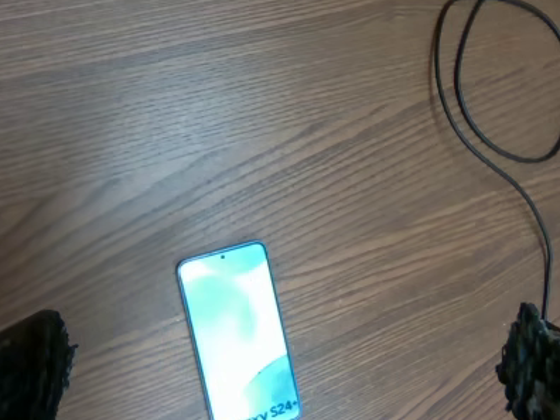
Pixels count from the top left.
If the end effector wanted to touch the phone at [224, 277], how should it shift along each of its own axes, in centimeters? left 5.8 centimeters / down 17.0 centimeters / forward 23.0 centimeters
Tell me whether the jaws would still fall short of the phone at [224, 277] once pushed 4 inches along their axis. yes
